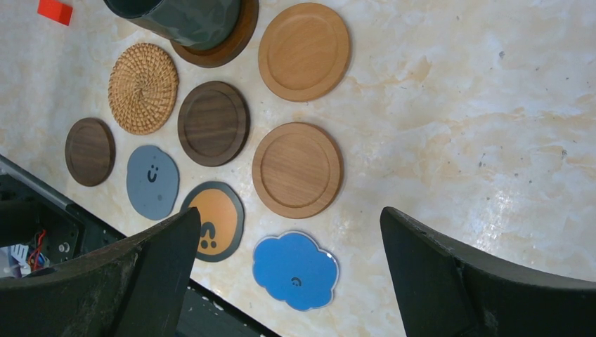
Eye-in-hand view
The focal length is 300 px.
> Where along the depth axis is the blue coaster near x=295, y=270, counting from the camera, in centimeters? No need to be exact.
29cm
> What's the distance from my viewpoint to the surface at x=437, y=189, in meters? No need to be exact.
0.25m
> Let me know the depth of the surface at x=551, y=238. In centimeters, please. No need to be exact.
22cm
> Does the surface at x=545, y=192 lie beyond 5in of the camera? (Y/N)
Y
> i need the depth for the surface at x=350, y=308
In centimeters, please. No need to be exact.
27cm
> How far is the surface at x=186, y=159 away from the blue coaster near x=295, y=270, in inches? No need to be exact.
7in
